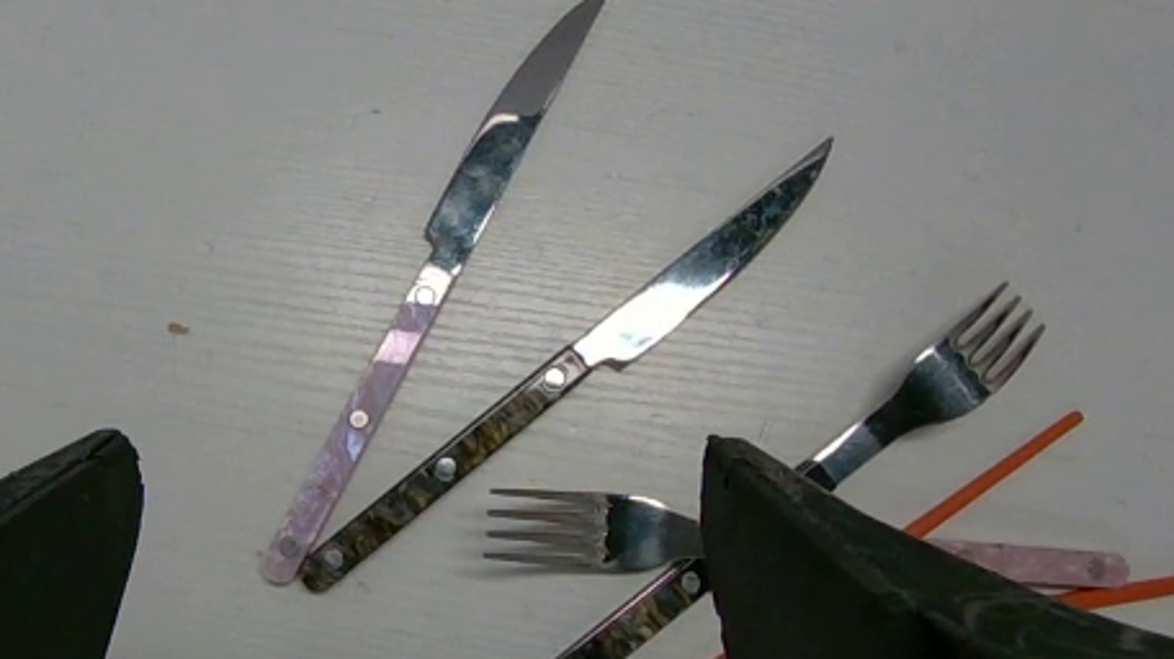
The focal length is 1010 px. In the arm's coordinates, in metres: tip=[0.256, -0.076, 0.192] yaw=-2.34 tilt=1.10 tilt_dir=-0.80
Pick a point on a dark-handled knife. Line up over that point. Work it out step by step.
Dark-handled knife: at (691, 281)
Spot straight below the gripper: (398, 517)
Offset right in the image ≈ 0.097 m
Offset up in the image ≈ 0.079 m
Image right, in the arm's axes = (cos(yaw), sin(yaw)) = (cos(-2.34), sin(-2.34)) = (-0.696, -0.718)
Image up, in the arm's axes = (-sin(yaw), cos(yaw)) = (0.718, -0.696)
Move = offset right × image right + offset up × image up = 0.097 × (-0.696, -0.718) + 0.079 × (0.718, -0.696) = (-0.011, -0.125) m
Target = tip + move = (0.256, -0.076) + (-0.011, -0.125) = (0.245, -0.201) m
Distance to move = √((-0.011)² + (-0.125)²) = 0.125 m
Lined up already (within 0.02 m)? 0.125 ≥ 0.02, so no
